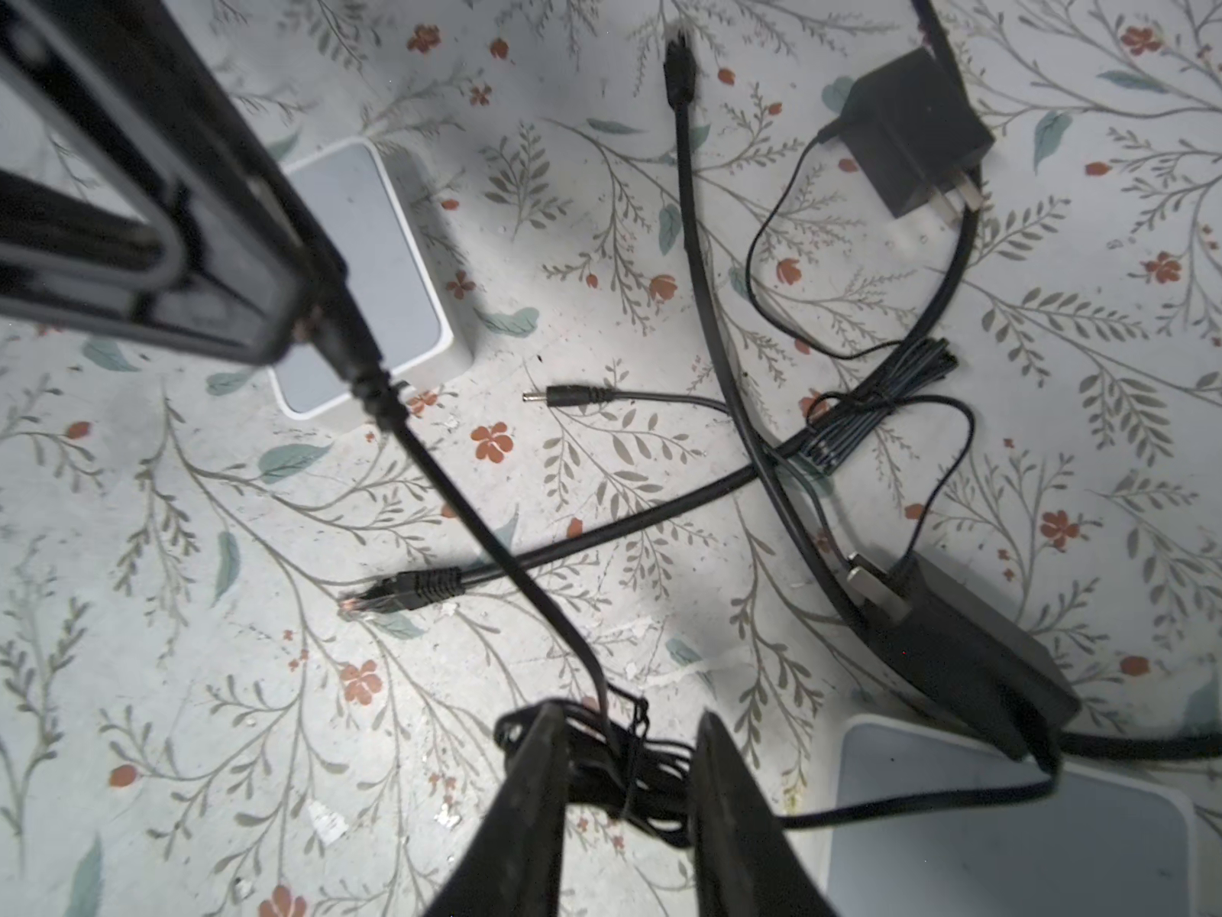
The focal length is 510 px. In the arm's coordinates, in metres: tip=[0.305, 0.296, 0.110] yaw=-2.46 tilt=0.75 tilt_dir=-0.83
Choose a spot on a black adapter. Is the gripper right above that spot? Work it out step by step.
Black adapter: pixel (970, 659)
Spot straight below the gripper: (639, 674)
Gap right in the picture: about 0.097 m
Gap up in the picture: about 0.007 m
Picture right, in the arm's axes = (cos(yaw), sin(yaw)) = (cos(-2.46), sin(-2.46)) = (-0.777, -0.630)
Picture up, in the arm's axes = (-sin(yaw), cos(yaw)) = (0.630, -0.777)
Move = gap right * picture right + gap up * picture up = 0.097 * (-0.777, -0.630) + 0.007 * (0.630, -0.777) = (-0.071, -0.067) m
Target = tip + move = (0.305, 0.296) + (-0.071, -0.067) = (0.234, 0.229) m
Distance to move = sqrt((-0.071)^2 + (-0.067)^2) = 0.098 m
Lined up (within 0.02 m)? 0.098 >= 0.02, so no
